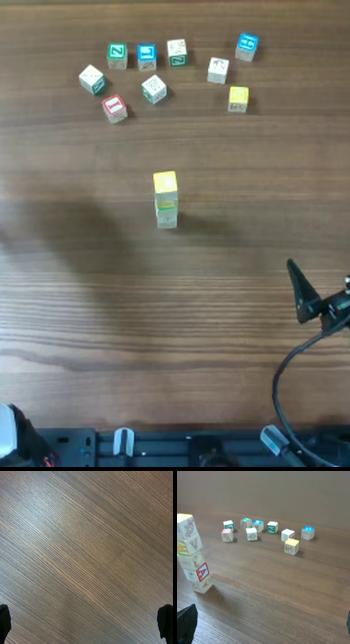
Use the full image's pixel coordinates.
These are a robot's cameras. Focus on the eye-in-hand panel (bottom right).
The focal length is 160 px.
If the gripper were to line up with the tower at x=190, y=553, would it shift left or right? Left.
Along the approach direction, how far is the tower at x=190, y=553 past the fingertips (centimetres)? Approx. 16.2 cm.
